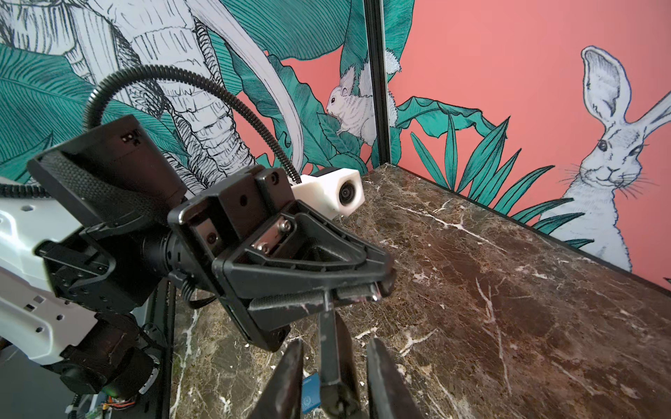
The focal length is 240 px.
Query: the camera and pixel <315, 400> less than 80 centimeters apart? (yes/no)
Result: yes
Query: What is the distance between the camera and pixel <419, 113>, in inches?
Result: 25.5
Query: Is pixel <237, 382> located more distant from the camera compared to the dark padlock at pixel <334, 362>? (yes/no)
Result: yes
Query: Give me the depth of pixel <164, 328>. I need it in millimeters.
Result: 476
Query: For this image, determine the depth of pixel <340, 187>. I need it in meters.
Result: 0.201
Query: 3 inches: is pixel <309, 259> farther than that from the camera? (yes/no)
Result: yes
